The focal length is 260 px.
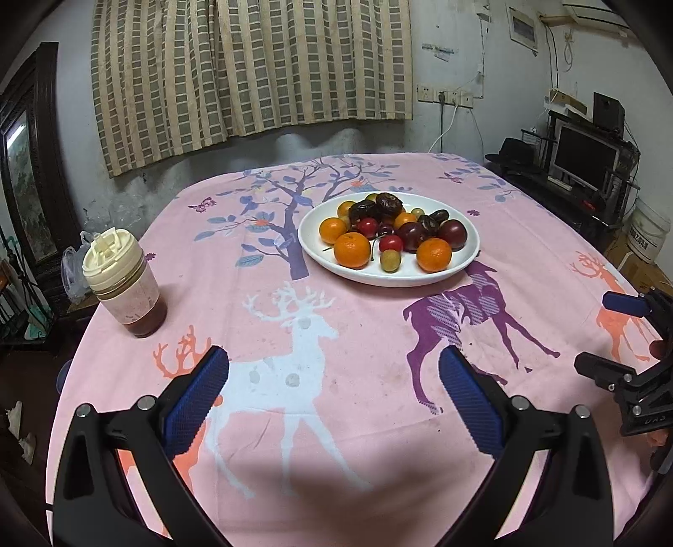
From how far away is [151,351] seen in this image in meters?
0.24

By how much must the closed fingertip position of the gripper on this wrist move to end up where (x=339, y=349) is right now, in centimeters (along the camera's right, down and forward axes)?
(0.7, 3.4, 10.9)

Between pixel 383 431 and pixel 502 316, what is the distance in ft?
0.61

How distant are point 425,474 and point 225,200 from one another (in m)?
0.59

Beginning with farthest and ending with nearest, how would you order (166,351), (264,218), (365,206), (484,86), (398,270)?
(484,86) > (264,218) > (365,206) > (398,270) > (166,351)

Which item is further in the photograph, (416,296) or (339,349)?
(416,296)

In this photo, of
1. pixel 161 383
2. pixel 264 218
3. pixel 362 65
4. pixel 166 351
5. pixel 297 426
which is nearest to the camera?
pixel 297 426

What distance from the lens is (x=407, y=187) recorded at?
533 mm

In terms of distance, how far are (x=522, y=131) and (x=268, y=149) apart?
1.41m

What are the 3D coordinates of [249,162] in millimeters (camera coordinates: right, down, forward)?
(-372, -512, 1033)

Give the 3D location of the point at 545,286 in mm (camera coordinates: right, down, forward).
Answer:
(294, 13, 269)

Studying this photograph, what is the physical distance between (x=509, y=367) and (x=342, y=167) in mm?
579

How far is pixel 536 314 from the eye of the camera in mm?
240

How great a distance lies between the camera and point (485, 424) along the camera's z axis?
6.3cm

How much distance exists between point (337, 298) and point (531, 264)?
0.30 meters

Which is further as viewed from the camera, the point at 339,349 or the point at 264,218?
the point at 264,218

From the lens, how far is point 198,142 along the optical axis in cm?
79.8

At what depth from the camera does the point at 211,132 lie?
2.476 ft

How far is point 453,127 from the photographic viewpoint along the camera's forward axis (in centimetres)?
106.2

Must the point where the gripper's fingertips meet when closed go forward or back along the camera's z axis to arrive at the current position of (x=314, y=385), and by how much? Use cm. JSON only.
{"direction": "forward", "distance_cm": 8.1}

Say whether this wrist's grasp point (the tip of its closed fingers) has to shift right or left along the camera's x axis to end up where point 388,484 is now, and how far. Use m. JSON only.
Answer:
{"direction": "right", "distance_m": 0.040}

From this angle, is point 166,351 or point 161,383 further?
point 166,351

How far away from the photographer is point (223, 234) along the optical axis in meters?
0.42

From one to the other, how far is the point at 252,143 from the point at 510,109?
141.8 centimetres

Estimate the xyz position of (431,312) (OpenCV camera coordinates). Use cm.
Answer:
(10.6, 3.8, 26.2)

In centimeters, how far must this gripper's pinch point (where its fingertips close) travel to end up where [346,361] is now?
10.8

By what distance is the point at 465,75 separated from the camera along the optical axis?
883mm
